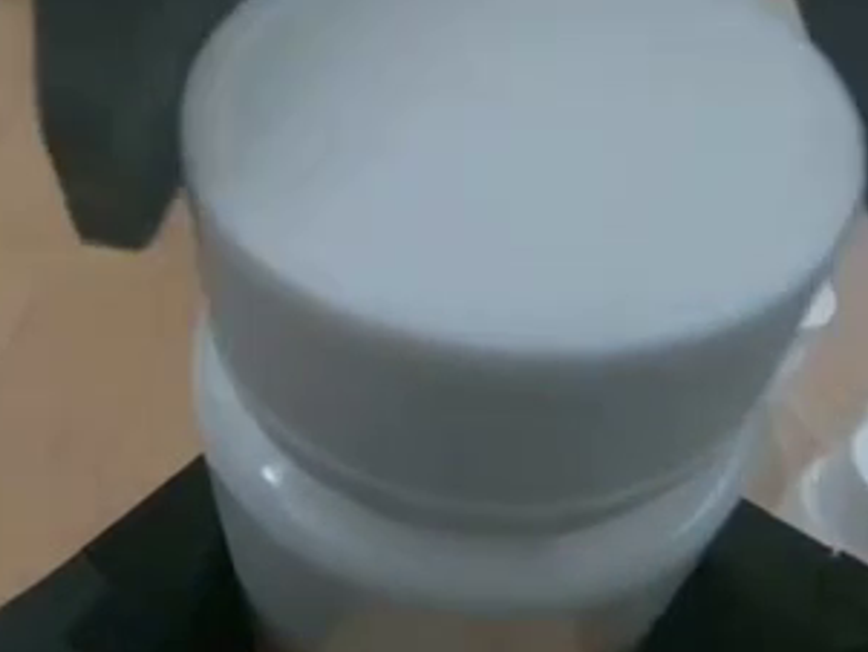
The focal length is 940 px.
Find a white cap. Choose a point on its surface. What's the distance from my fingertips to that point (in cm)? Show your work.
Where the fingertips would meet: at (415, 507), depth ≈ 10.9 cm
White cap: at (529, 142), depth ≈ 4.9 cm
Forward = object depth - fingertip depth = 4.9 - 10.9 = -6.0 cm
Right of the fingertips ≈ 0.0 cm
Down from the fingertips ≈ -2.9 cm
Straight-line distance = √(forward² + right² + down²) = √((-6.0)² + 0.0² + (-2.9)²) = 6.7 cm
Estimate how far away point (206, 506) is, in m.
0.086
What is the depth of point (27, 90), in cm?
40.1
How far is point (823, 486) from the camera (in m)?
0.251
